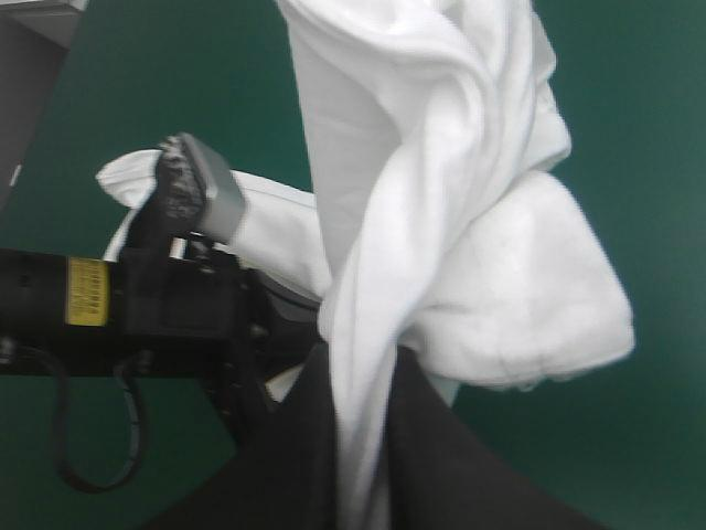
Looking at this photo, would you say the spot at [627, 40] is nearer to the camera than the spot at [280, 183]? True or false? True.
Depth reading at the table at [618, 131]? 11.1 inches.
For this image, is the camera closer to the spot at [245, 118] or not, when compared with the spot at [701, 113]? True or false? False.
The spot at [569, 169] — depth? 11.5 inches.
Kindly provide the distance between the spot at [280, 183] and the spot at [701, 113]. 10.7 inches.
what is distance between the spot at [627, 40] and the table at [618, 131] 2.0 inches.
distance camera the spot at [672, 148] 10.5 inches.
